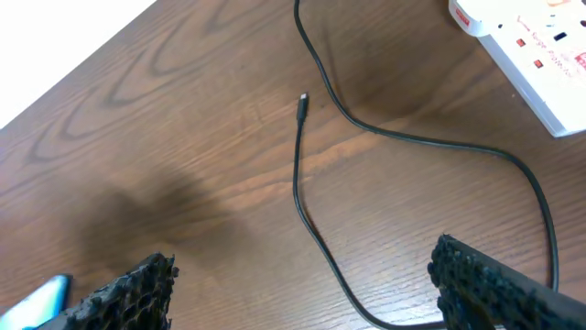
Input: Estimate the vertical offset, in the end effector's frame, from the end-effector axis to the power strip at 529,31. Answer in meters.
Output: 0.070 meters up
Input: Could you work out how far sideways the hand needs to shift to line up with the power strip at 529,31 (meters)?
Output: 0.193 meters to the right
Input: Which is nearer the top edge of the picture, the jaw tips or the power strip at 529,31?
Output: the power strip at 529,31
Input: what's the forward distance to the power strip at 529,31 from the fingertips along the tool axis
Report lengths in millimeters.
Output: around 191 millimeters
